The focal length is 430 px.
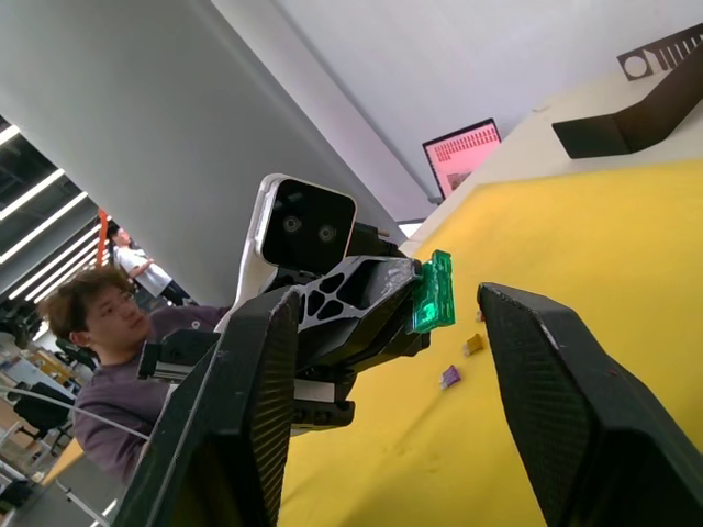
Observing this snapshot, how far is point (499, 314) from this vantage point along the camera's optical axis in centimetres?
9.3

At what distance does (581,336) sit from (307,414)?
0.10m

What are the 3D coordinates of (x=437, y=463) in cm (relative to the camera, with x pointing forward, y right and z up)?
(28.7, 6.0, -13.7)

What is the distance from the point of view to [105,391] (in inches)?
37.54

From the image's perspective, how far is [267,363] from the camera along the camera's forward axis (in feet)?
0.23

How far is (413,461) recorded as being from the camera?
0.997 feet

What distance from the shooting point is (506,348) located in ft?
0.29

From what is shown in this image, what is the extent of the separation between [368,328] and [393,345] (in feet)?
0.04

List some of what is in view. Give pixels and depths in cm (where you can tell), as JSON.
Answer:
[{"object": "amber fuse", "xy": [472, 344]}, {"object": "green fuse", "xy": [436, 290], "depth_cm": 10.4}, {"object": "violet fuse", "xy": [449, 377], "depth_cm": 34.6}]

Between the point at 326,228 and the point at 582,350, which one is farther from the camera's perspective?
the point at 326,228

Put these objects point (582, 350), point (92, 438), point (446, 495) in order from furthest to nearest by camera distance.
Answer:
point (92, 438), point (446, 495), point (582, 350)

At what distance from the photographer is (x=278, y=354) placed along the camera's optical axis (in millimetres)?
78

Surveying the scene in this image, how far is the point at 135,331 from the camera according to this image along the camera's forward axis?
3.255ft

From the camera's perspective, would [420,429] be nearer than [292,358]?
No

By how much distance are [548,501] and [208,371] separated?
62 millimetres

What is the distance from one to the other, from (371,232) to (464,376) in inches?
7.15

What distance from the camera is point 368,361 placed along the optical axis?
5.42 inches

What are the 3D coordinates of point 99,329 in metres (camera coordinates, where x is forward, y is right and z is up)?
(0.971, -0.564, -0.159)
